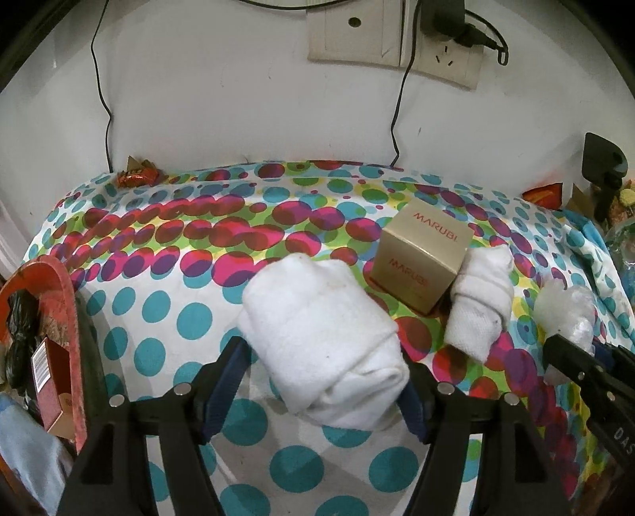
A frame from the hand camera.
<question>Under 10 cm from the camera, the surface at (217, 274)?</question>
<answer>Nope.</answer>
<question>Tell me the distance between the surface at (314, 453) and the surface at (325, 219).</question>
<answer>~15.8 cm.</answer>
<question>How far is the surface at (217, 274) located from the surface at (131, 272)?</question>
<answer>~8.1 cm.</answer>
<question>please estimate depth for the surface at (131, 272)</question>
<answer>~15.5 cm.</answer>
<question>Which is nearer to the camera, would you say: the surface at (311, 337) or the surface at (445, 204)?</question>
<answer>The surface at (311, 337).</answer>
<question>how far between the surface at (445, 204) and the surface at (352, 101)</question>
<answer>~13.6 cm.</answer>
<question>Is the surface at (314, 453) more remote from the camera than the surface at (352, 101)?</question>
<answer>Nope.</answer>
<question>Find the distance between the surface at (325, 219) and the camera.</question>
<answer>~18.7 cm.</answer>
